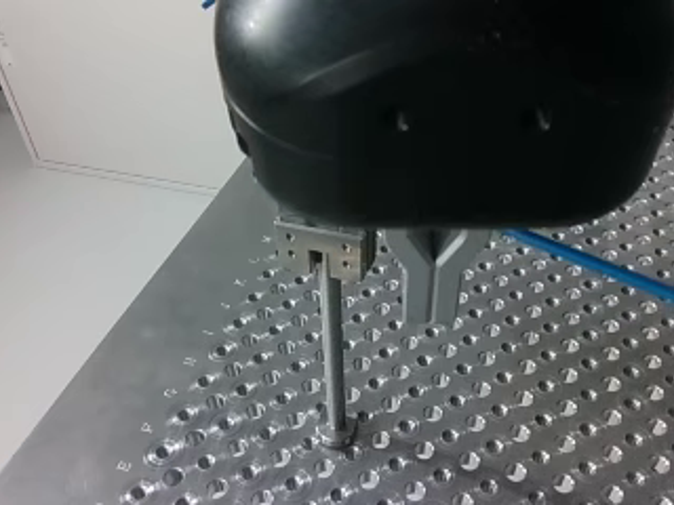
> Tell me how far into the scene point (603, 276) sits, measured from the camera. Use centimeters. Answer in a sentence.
In this image, the depth of point (603, 276) is roughly 36.3 cm.
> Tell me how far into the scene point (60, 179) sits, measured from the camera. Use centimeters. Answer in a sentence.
In this image, the depth of point (60, 179) is roughly 166.4 cm.
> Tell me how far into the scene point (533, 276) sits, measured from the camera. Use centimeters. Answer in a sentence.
In this image, the depth of point (533, 276) is roughly 36.4 cm.
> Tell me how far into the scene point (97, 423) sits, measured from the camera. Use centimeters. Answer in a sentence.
In this image, the depth of point (97, 423) is roughly 29.8 cm.
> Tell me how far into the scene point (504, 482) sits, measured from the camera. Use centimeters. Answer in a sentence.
In this image, the depth of point (504, 482) is roughly 26.7 cm.
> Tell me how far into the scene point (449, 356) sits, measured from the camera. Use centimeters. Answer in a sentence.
In this image, the depth of point (449, 356) is roughly 32.1 cm.
